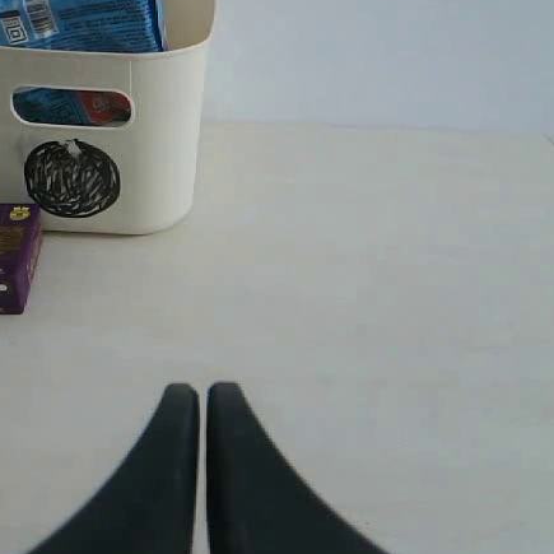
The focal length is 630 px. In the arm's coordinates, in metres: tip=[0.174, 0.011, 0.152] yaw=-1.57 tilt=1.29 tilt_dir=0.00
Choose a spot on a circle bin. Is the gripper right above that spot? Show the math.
Circle bin: pixel (147, 154)
Going straight down, the gripper lands: below the picture
Error right in the picture ≈ -0.039 m
Error up in the picture ≈ 0.312 m
Picture right, in the arm's axes = (cos(yaw), sin(yaw)) = (cos(-1.57), sin(-1.57)) = (0.001, -1.000)
Picture up, in the arm's axes = (-sin(yaw), cos(yaw)) = (1.000, 0.001)
Move = error right × picture right + error up × picture up = -0.039 × (0.001, -1.000) + 0.312 × (1.000, 0.001) = (0.312, 0.039) m
New position = tip + move = (0.174, 0.011) + (0.312, 0.039) = (0.486, 0.050) m
Distance to move = √(0.312² + 0.039²) = 0.314 m
Lined up (within 0.02 m)? 0.314 ≥ 0.02, so no
